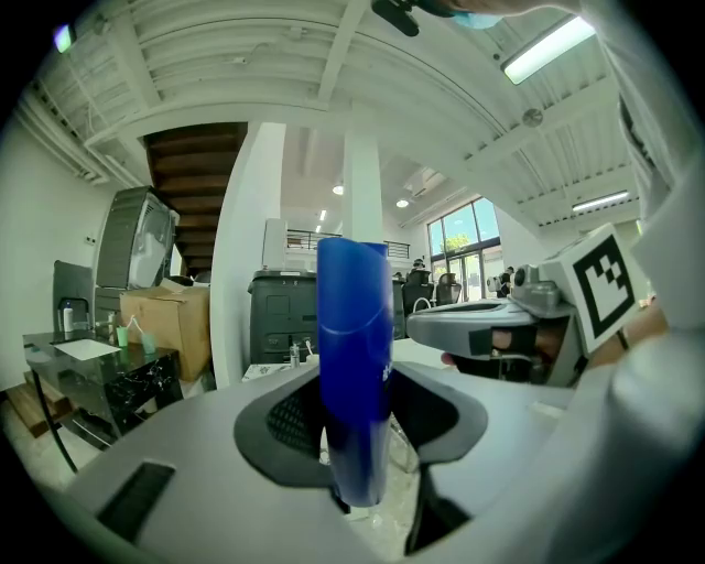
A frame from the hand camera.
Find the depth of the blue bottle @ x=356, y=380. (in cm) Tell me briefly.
It's roughly 7.1 centimetres from the lens.
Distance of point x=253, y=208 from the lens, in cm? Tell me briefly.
138.5 centimetres.
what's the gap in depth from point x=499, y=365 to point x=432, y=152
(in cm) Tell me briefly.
Depth difference is 144.2 centimetres.
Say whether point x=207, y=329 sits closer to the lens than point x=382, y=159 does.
yep
